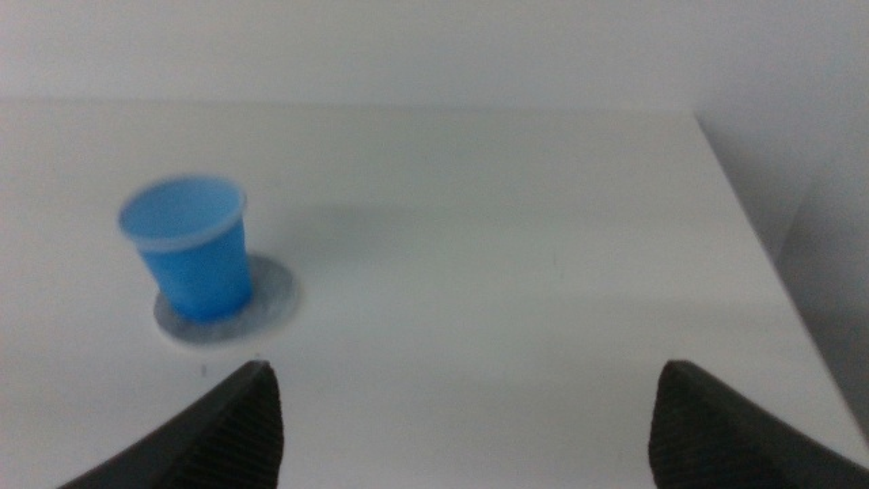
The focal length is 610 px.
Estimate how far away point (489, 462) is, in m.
0.309
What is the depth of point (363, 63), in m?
0.589
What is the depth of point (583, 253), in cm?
43.5
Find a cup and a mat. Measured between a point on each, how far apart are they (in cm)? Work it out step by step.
Cup: pixel (192, 251), depth ≈ 33.6 cm
Mat: pixel (273, 295), depth ≈ 40.1 cm
Difference across the image ≈ 4.0 cm
Depth difference = 40.1 - 33.6 = 6.5 cm
Distance = √(difference across the image² + depth difference²) = √(4.0² + 6.5²) = 7.6 cm
